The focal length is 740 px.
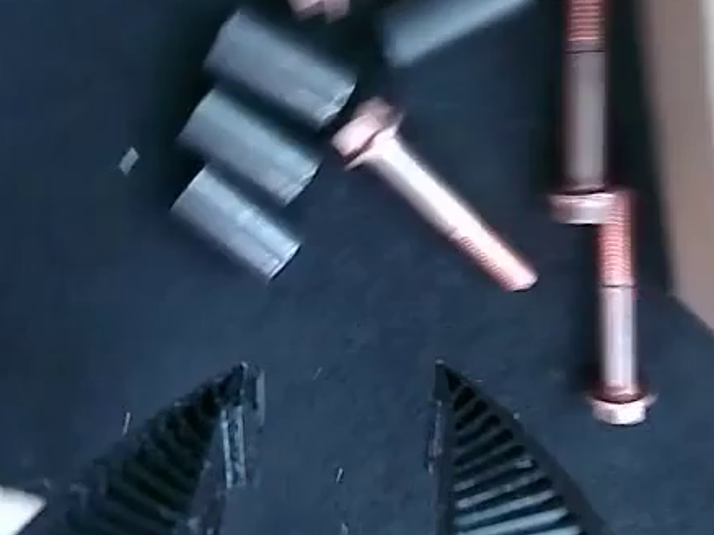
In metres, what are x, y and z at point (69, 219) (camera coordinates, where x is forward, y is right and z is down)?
(0.213, -0.085, -0.014)

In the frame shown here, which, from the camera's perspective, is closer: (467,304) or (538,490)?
(538,490)

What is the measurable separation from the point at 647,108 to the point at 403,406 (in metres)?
0.12

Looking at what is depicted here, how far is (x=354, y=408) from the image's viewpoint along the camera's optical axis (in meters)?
0.25

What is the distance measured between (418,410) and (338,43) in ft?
0.41

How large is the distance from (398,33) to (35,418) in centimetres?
16.6

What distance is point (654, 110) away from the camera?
21.4cm

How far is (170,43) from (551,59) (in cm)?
10.6

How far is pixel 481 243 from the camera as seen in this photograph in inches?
8.86

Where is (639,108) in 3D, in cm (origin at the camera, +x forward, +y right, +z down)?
(22.0, 8.1, -4.6)

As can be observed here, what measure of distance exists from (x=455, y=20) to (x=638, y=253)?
0.329ft

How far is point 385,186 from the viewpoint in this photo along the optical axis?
22.1 cm

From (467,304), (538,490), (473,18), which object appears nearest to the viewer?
(538,490)

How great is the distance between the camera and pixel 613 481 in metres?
0.28

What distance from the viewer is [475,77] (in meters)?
0.21

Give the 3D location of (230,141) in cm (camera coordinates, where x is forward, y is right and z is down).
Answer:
(19.3, -3.3, -3.3)

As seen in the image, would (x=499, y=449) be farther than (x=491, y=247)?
No

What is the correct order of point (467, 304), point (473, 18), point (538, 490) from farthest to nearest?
point (467, 304) > point (473, 18) > point (538, 490)

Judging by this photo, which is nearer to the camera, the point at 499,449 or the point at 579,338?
the point at 499,449

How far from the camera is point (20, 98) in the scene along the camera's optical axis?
0.20 meters

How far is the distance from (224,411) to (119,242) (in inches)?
4.64

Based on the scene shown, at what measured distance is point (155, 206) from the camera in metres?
0.21

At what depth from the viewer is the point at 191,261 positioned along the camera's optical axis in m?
0.22
